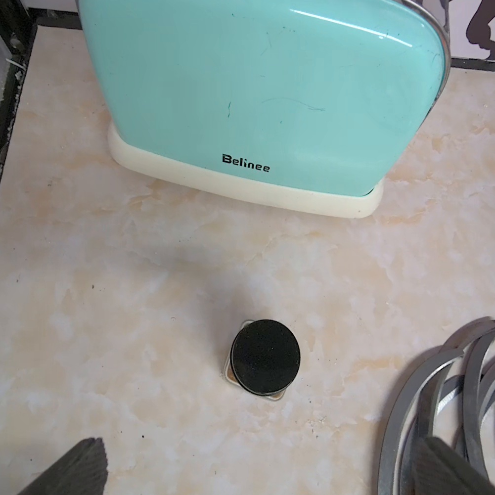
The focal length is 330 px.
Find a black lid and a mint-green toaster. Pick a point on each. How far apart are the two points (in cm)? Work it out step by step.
Black lid: at (264, 354), depth ≈ 19.9 cm
Mint-green toaster: at (270, 90), depth ≈ 21.6 cm
Offset in the image plane ≈ 15.6 cm
Depth offset = 21.6 − 19.9 = 1.7 cm
Distance = √(offset in the image plane² + depth offset²) = √(15.6² + 1.7²) = 15.7 cm
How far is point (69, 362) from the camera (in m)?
0.278
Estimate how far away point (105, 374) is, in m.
0.279
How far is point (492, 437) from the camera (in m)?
0.305
